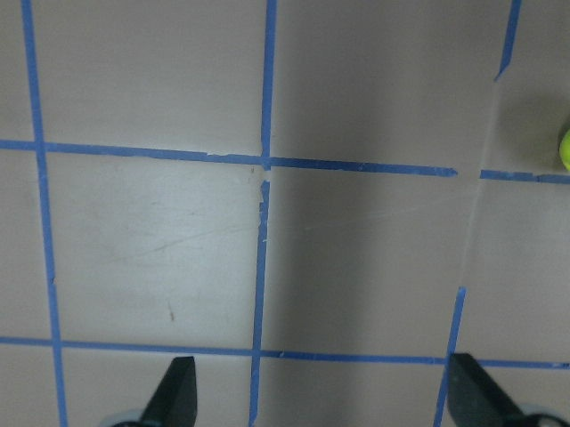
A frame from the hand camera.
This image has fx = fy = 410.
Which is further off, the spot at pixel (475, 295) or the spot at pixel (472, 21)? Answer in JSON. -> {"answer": "spot at pixel (475, 295)"}
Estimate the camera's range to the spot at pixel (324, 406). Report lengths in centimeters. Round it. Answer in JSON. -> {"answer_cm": 52}
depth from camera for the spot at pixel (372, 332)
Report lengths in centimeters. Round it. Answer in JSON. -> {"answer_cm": 50}
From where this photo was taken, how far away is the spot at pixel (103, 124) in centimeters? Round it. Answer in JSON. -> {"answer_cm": 43}
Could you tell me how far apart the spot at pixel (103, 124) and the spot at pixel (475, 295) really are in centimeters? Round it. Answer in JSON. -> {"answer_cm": 46}
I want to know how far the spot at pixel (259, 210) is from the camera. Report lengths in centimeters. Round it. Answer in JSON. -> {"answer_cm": 46}
